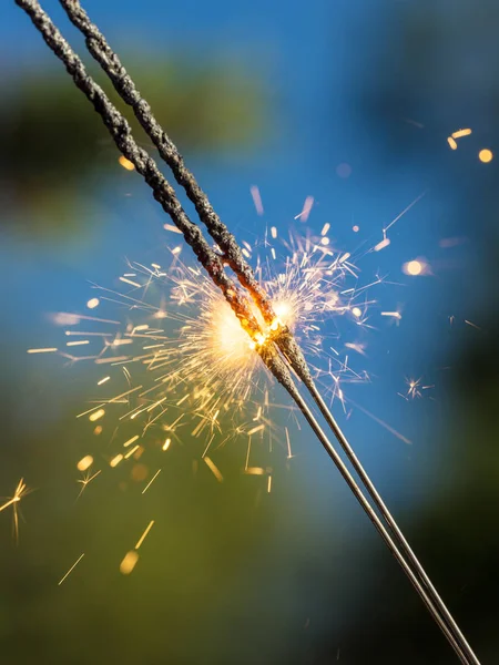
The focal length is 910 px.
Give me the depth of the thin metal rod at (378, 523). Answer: about 0.152 metres
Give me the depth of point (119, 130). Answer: about 0.133 metres
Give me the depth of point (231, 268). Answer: about 0.147 metres
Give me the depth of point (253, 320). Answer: about 0.155 metres
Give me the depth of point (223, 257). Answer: about 0.144 metres
